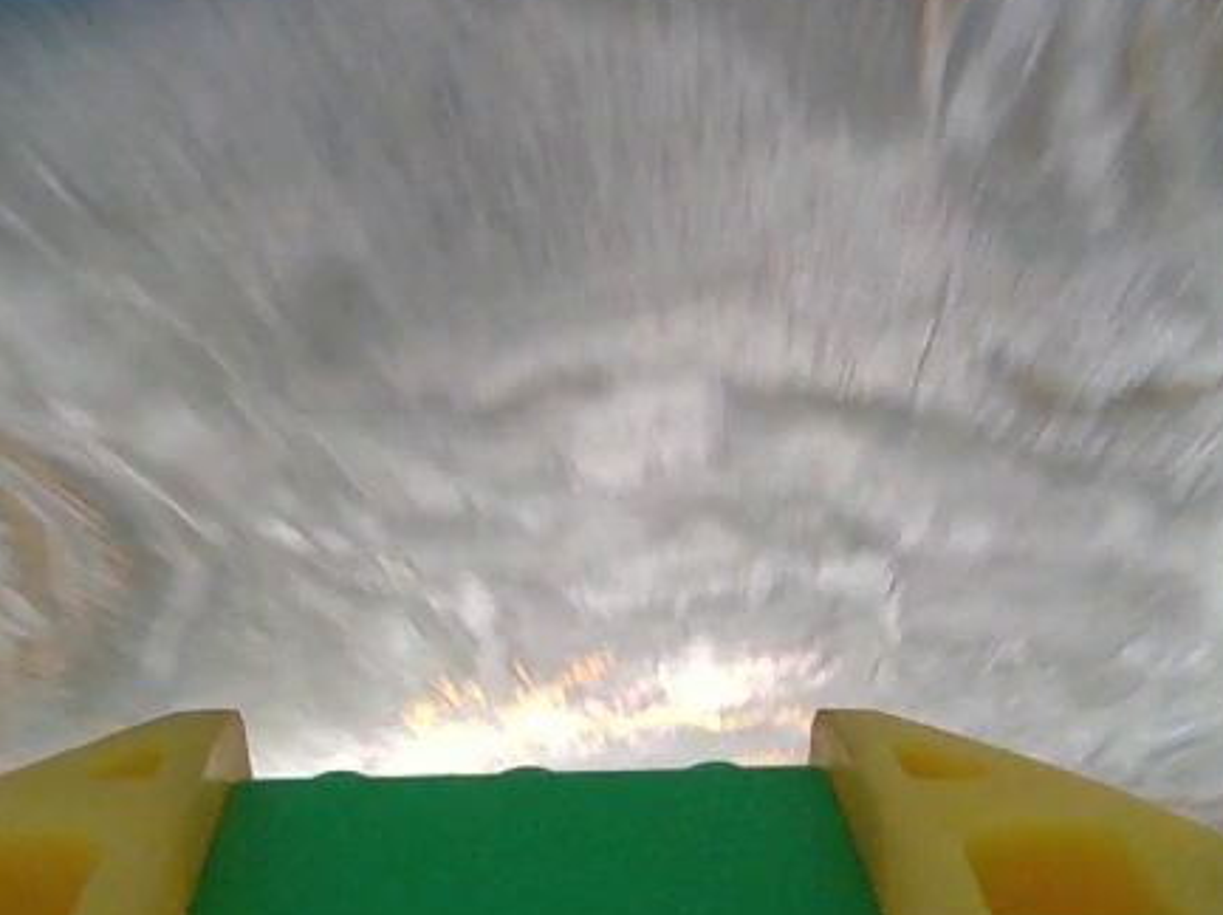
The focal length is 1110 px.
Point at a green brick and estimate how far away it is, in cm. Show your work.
Position in the image: (535, 893)
Edges: (196, 903), (877, 903)
Size in pixels = 877 - 196 = 681 px
Physical size ~ 4.7 cm
Depth = focal length * physical size / size in pixels = 1110 * 4.7 / 681 = 7.7 cm
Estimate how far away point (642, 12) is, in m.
0.155
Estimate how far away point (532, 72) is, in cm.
15.6
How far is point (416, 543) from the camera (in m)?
0.168
